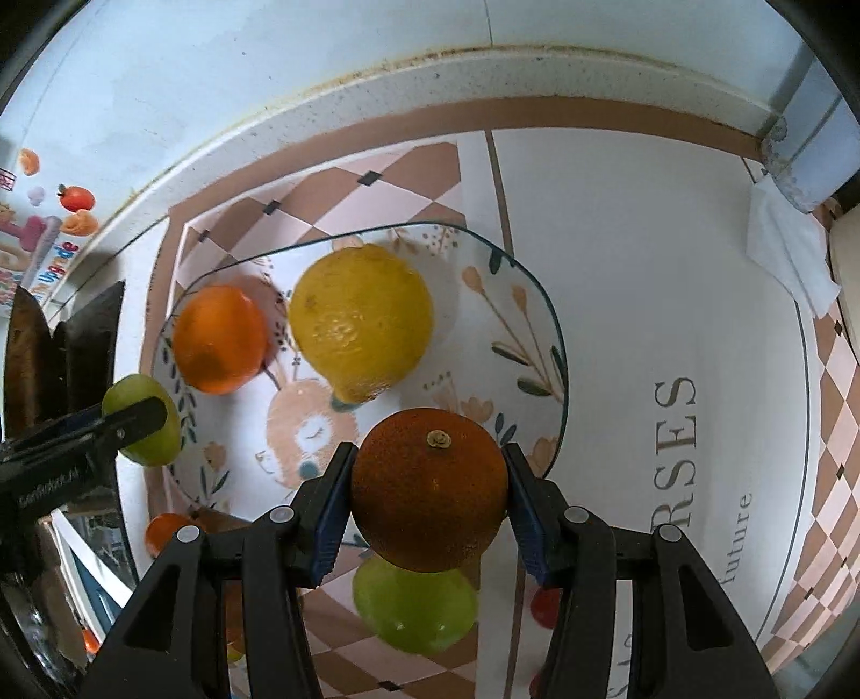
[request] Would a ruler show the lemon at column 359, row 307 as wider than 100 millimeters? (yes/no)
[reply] no
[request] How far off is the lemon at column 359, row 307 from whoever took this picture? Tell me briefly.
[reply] 116 millimeters from the camera.
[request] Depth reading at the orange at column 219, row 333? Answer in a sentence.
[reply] Its depth is about 147 millimeters.
